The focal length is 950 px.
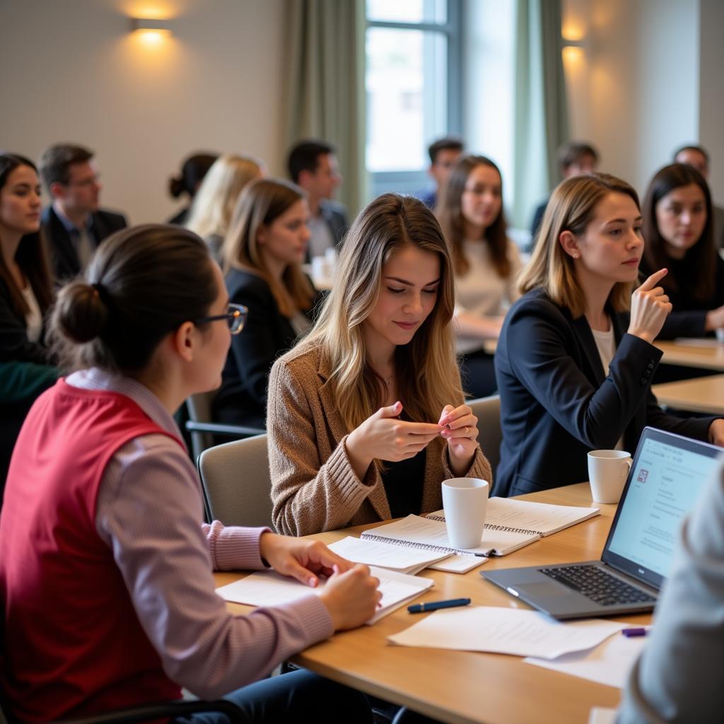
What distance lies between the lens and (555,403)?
2262mm

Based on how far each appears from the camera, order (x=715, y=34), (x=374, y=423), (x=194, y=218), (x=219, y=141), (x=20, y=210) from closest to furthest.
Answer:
(x=374, y=423)
(x=20, y=210)
(x=194, y=218)
(x=219, y=141)
(x=715, y=34)

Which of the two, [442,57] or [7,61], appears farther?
[442,57]

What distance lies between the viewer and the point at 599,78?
28.1ft

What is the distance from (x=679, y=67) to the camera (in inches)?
313

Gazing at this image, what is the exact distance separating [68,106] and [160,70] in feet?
2.19

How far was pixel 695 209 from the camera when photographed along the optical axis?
3.75m

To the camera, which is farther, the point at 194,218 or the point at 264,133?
the point at 264,133

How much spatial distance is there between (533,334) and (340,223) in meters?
4.07

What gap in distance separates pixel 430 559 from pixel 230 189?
3422 mm

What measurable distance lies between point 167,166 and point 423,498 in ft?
15.4

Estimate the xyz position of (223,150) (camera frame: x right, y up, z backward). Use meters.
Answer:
(-0.94, 1.43, -6.45)

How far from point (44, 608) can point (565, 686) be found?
70 cm

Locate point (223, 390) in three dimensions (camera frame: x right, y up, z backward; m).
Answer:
(-0.51, -0.11, -3.51)

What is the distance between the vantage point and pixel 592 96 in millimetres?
8664

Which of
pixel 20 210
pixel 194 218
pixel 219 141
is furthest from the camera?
pixel 219 141

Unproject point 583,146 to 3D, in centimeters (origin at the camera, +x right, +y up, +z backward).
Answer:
(169, 164, -723)

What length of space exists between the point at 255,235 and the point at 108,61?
9.58 feet

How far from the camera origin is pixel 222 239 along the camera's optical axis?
440cm

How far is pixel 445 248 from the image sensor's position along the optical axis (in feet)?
6.79

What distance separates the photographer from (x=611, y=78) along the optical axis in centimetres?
850

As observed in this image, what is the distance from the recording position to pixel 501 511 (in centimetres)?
191
